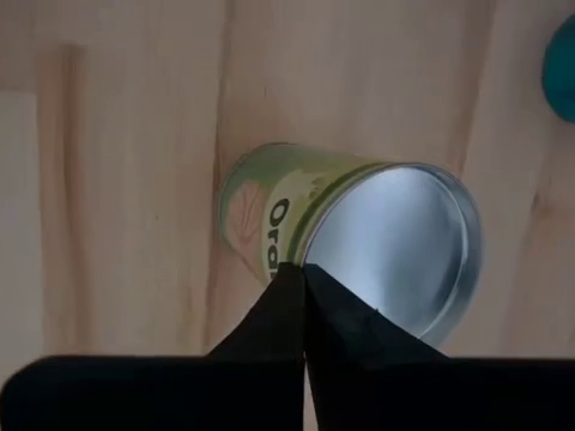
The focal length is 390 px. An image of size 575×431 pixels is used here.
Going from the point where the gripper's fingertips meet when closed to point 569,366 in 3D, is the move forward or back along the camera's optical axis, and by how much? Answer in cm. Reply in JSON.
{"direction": "back", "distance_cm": 7.3}

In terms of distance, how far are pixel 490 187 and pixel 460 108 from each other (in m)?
0.05

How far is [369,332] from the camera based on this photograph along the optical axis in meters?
0.07

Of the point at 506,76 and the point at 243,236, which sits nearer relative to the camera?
the point at 243,236

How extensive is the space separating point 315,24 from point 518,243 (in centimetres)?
17.5

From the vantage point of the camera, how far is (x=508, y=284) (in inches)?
9.63

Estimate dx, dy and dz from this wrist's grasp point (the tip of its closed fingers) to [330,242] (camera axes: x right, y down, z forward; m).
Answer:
(0.007, -0.012, 0.011)

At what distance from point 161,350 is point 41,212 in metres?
0.10

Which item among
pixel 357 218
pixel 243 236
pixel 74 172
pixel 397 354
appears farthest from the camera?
pixel 74 172

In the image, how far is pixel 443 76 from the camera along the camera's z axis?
214 millimetres

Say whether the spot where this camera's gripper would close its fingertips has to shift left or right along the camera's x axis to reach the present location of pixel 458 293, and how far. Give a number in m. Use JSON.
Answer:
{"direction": "right", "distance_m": 0.053}

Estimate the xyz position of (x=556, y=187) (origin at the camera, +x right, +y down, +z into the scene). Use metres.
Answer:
(0.159, -0.017, 0.235)

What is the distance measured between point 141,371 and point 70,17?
0.702 feet

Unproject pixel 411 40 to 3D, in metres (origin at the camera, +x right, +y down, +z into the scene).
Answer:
(0.066, -0.093, 0.209)

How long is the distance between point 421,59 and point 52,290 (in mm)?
242

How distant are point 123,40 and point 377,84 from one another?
0.440ft

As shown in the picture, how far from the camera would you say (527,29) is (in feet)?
0.70

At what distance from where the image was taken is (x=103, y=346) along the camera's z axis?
22.4 cm

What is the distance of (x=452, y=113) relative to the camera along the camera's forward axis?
0.718 feet

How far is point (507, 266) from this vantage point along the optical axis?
0.794 feet

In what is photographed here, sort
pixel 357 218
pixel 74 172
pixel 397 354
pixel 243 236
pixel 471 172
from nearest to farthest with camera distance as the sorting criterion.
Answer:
pixel 397 354, pixel 357 218, pixel 243 236, pixel 74 172, pixel 471 172

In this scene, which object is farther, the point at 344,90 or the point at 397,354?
the point at 344,90

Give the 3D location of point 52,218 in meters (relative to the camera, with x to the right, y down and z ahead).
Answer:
(-0.129, 0.002, 0.206)

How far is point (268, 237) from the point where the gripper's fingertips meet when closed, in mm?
31

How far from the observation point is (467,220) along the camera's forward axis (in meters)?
0.13

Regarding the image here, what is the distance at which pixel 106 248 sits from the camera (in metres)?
0.21

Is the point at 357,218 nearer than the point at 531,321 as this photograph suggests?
Yes
